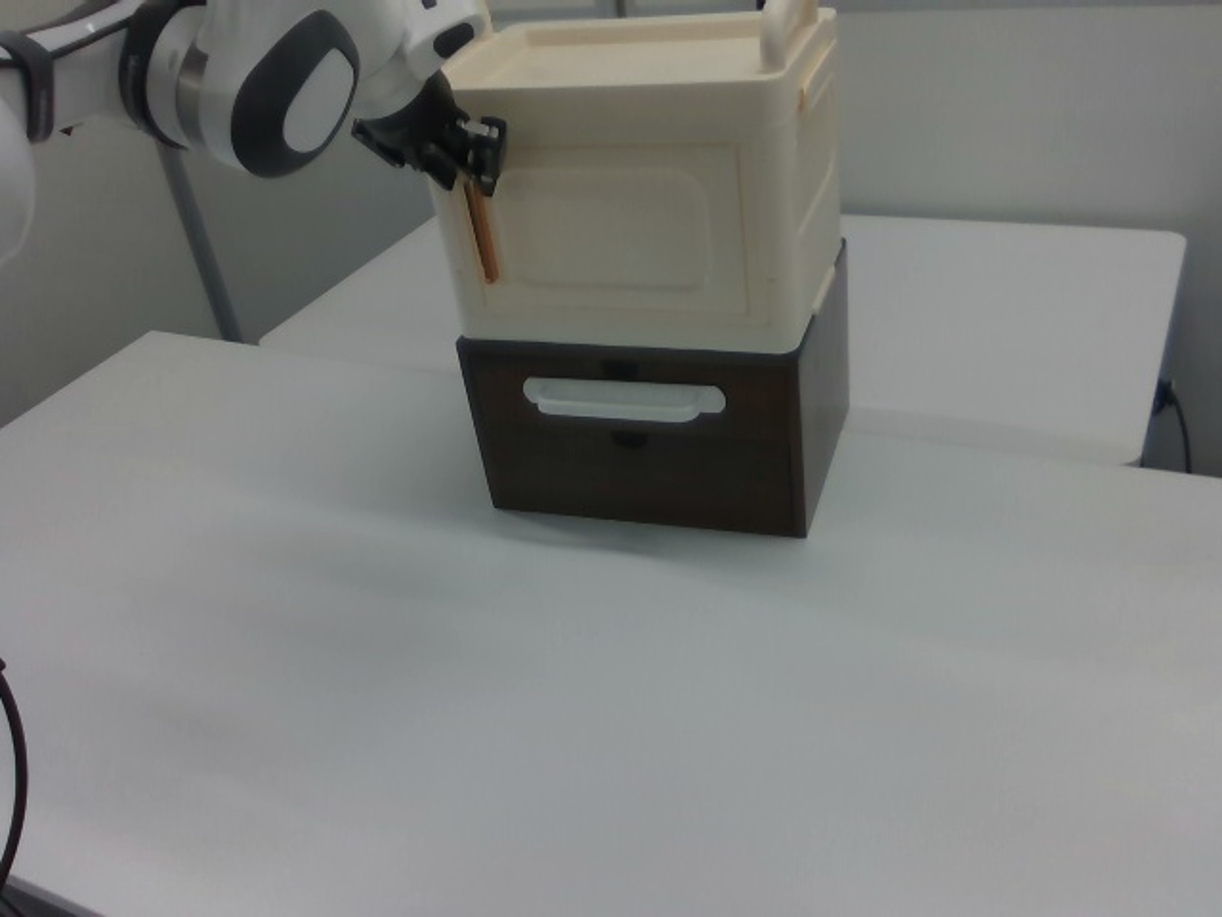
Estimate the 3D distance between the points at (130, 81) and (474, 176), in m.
0.313
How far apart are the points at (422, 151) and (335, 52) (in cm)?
24.2
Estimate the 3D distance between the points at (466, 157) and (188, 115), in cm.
27.7
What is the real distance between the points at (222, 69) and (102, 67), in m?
0.092
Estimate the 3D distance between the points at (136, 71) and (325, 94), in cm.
12.4
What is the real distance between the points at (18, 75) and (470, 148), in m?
0.375
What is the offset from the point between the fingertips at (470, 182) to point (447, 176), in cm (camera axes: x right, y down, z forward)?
-2.1, -0.5, -0.2
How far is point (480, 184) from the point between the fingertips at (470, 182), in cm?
3.4
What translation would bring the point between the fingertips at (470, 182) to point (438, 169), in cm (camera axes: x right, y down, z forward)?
-2.6, -0.7, -2.1
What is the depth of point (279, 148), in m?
0.754
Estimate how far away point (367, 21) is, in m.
0.786
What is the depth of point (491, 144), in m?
0.938
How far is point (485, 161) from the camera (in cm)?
96.9
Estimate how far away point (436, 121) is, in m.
0.908
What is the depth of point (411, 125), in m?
0.895
